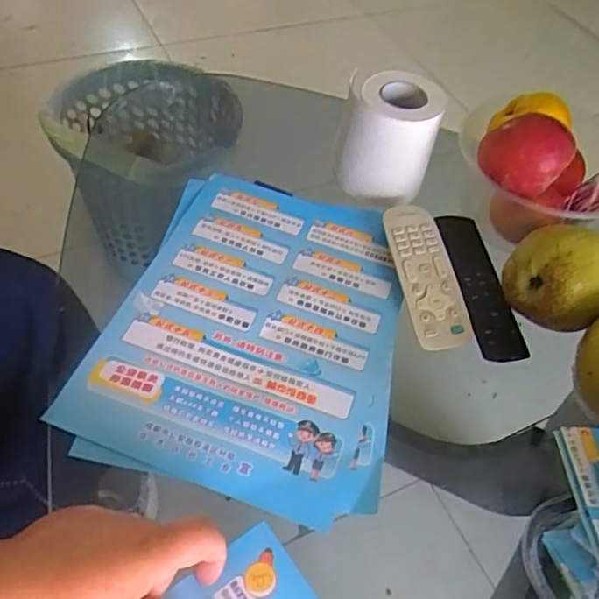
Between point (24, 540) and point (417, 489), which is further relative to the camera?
point (417, 489)

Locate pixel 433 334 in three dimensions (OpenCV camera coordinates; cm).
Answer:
(10.8, 2.8, 47.2)

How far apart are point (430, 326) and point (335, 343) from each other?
7.8 cm

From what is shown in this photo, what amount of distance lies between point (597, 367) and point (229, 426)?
0.262 meters

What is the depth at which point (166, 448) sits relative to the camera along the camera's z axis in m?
0.402

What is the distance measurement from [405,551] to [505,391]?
31.5 cm

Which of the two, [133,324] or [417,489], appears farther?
[417,489]

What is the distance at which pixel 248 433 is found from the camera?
414 millimetres

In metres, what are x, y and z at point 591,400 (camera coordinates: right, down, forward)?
(0.206, 0.071, 0.415)

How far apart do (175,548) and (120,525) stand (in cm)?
3.4

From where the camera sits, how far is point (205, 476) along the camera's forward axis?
39.4cm

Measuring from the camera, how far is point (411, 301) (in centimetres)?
48.5

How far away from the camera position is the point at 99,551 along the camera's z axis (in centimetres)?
29.8

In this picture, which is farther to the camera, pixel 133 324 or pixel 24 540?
pixel 133 324

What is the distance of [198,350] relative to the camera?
0.454m

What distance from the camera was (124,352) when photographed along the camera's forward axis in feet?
1.460

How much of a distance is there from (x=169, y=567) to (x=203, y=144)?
2.676 feet

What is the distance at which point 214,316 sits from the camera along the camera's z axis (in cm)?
47.7

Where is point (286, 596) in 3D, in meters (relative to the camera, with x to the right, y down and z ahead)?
(-0.008, 0.180, 0.356)

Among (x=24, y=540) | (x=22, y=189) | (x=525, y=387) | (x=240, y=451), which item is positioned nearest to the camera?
(x=24, y=540)

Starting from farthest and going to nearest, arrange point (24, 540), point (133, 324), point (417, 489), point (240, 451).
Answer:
point (417, 489), point (133, 324), point (240, 451), point (24, 540)

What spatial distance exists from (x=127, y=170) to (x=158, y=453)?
1.497 feet

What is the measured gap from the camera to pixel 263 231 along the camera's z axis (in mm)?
538
